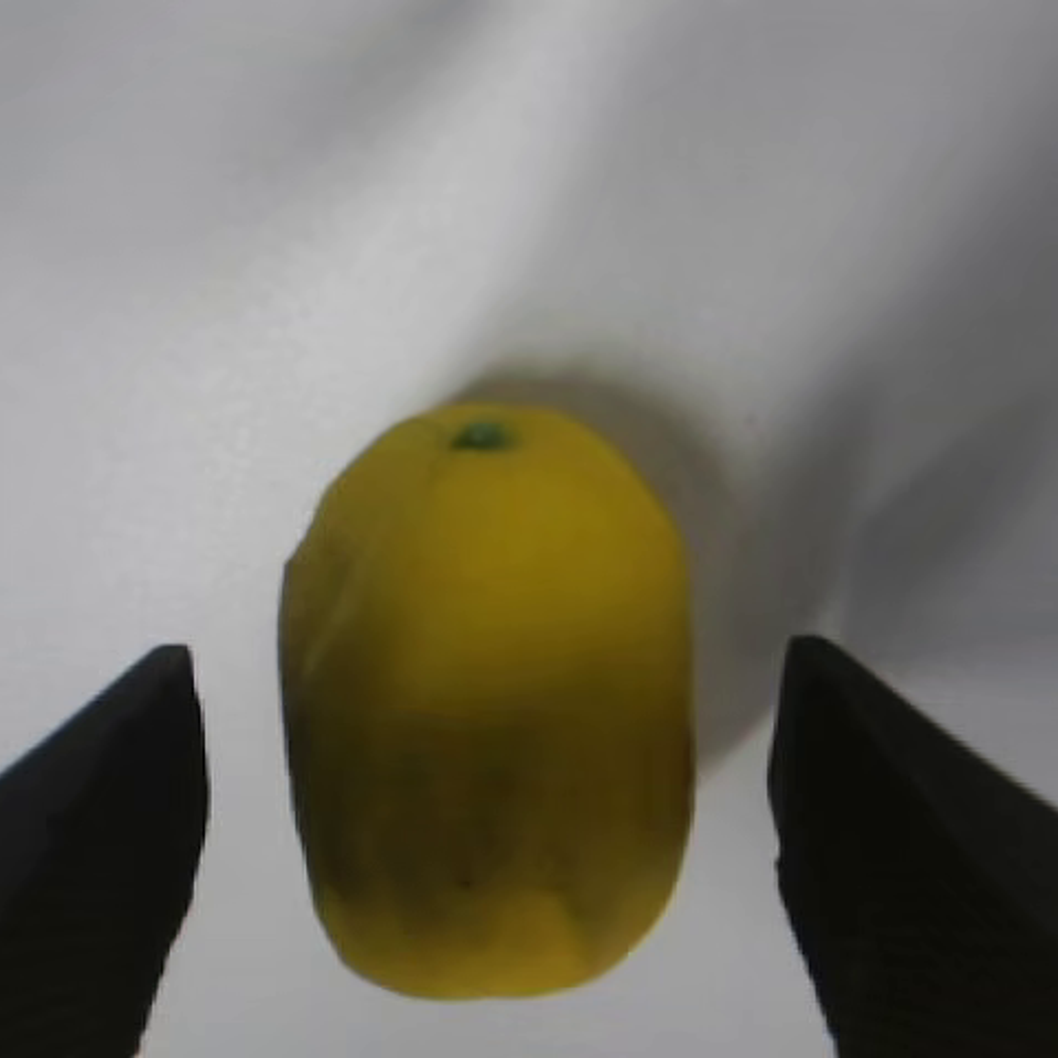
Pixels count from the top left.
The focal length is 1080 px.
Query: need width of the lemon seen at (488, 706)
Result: To fit around the lemon seen at (488, 706), the fingers should spread 0.042 metres.
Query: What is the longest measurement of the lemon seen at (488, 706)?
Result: The longest visible dimension of the lemon seen at (488, 706) is 0.062 metres.
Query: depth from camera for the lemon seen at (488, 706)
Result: In camera coordinates, the lemon seen at (488, 706) has a depth of 0.099 metres.
